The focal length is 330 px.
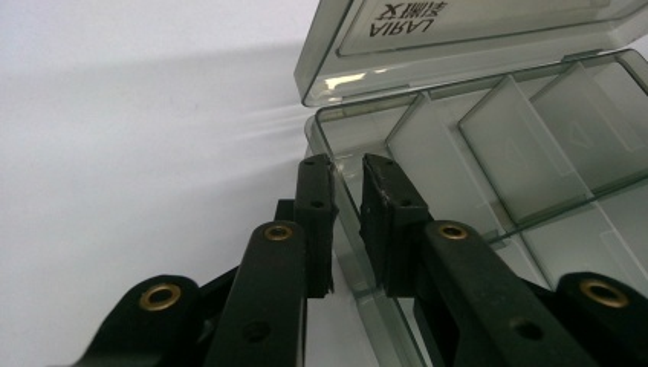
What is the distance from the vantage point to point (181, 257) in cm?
12.9

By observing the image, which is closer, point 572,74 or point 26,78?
point 26,78

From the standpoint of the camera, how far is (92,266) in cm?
12.1

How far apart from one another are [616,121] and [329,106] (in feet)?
0.466

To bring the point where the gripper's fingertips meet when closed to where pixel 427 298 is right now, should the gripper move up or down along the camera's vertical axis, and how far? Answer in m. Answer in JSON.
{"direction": "down", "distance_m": 0.030}

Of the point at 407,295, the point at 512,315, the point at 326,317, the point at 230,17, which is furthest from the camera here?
the point at 230,17

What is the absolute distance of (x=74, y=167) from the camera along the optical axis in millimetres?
134

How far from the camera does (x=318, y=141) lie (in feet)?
0.367

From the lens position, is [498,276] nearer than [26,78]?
Yes

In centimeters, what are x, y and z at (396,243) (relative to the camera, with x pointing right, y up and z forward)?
(1.7, -1.4, 7.9)

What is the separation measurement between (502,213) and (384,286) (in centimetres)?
11.7

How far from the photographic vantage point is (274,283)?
0.058 m

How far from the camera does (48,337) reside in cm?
11.0

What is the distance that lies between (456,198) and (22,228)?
165mm

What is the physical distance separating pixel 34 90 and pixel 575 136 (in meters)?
0.263

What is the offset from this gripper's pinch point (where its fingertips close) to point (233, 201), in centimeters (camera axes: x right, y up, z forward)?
(-4.4, -1.2, 3.6)

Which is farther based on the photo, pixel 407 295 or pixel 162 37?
pixel 162 37

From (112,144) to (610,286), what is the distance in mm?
168

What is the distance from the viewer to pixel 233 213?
0.462 feet

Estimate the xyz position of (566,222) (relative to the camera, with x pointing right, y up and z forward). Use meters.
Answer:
(0.105, -0.017, 0.142)

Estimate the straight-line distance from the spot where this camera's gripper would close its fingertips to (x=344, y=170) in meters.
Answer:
0.051

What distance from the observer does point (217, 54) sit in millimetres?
173

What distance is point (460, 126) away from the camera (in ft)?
0.610

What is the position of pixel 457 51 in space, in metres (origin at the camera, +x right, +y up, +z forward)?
(0.059, 0.058, 0.145)

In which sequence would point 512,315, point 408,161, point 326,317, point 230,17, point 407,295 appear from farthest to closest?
point 230,17, point 408,161, point 326,317, point 407,295, point 512,315

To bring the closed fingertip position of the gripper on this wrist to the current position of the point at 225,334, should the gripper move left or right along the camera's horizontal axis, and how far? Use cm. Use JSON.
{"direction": "left", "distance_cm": 1.9}

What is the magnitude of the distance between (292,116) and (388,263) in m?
0.106
